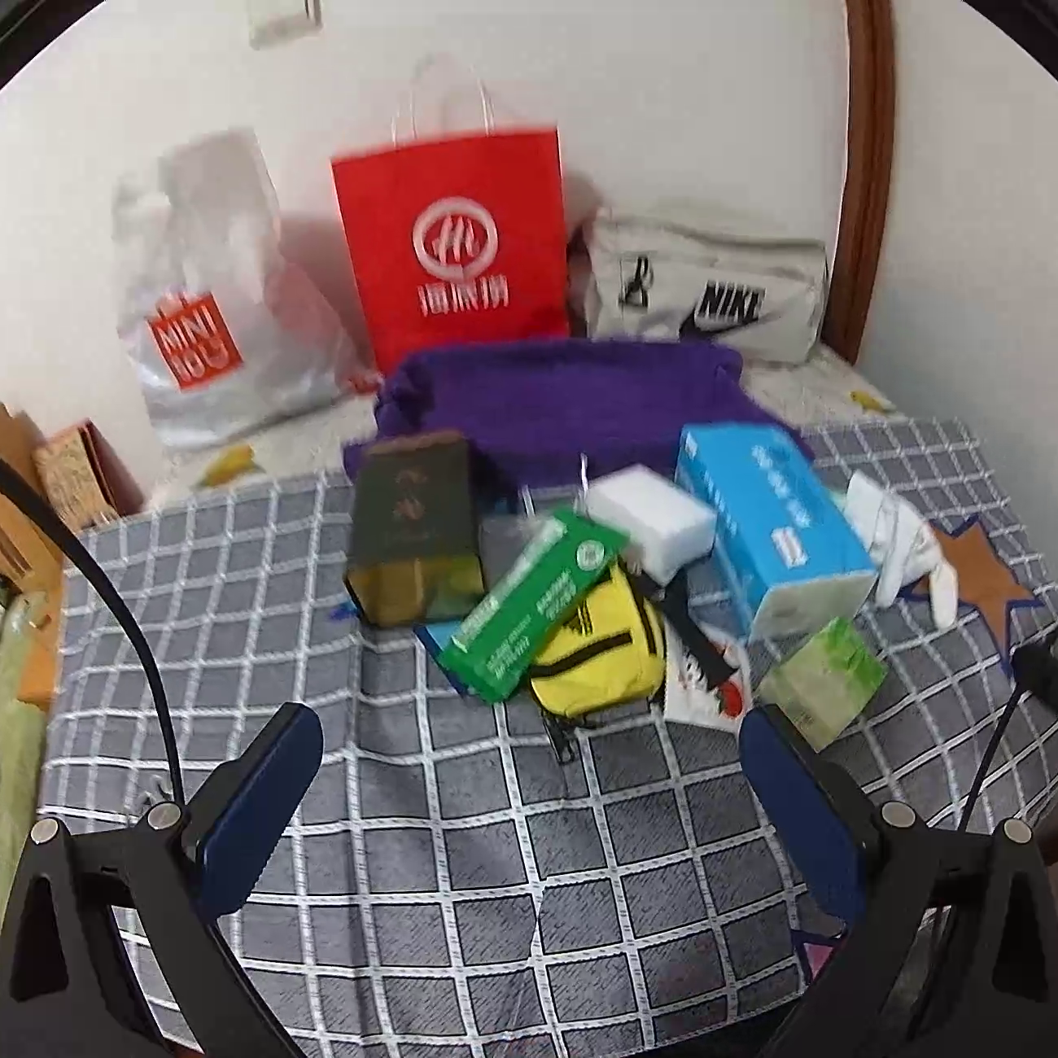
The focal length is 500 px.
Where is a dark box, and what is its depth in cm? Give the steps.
Pixel: (415, 530)
Endpoints: (349, 536), (479, 525)
Size in the image = √((479 − 349)² + (536 − 525)²) = 130 px
Real size ≈ 7.8 cm
Depth = focal length × real size / size in the image = 500 × 7.8 / 130 = 30.0 cm
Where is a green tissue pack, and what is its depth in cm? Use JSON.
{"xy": [826, 680], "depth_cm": 24.0}
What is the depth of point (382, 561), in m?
0.267
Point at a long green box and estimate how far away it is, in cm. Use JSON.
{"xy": [533, 607], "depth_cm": 28.6}
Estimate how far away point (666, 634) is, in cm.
26.0
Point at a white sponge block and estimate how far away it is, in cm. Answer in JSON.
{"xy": [651, 513], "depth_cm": 31.5}
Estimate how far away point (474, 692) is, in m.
0.275
